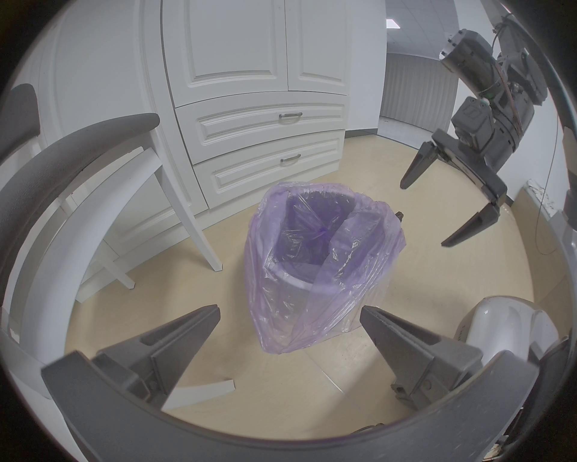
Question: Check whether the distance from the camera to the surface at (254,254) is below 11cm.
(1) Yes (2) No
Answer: 2

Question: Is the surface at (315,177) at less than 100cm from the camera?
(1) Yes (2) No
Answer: 1

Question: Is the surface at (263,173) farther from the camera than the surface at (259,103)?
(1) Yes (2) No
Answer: 1

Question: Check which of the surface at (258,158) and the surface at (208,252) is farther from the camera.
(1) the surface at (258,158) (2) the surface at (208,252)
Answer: 1

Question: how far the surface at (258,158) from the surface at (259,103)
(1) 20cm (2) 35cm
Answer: 1

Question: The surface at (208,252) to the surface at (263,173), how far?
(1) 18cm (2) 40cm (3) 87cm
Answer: 2

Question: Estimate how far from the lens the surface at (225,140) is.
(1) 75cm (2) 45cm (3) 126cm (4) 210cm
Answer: 2

